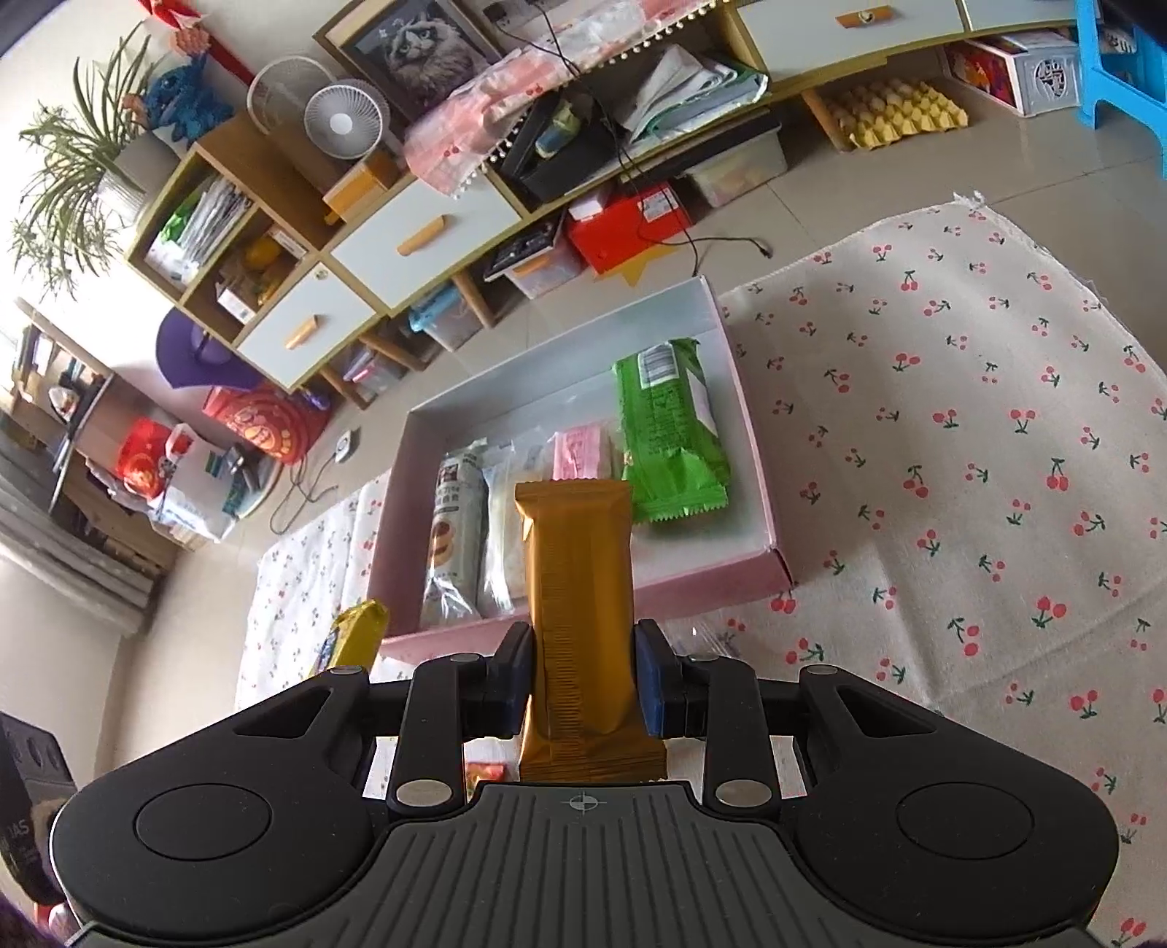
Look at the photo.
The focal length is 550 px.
width of the green packet less than 0.02 metres? Write 1 for yes and 0 for no. Answer: 0
To get the pink box at pixel (x=573, y=393) over to the cherry-print cloth at pixel (x=962, y=423), would it have to go right or left in the image? Answer: right
When the green packet is moved to the cherry-print cloth at pixel (x=962, y=423), does it go right or left in the photo? Answer: right
Okay, so there's the pink box at pixel (x=573, y=393). Is the green packet closer to the camera than that, or farther? Answer: closer
Look at the pink box at pixel (x=573, y=393). Is the cherry-print cloth at pixel (x=962, y=423) closer to the camera than that, or farther? Answer: closer
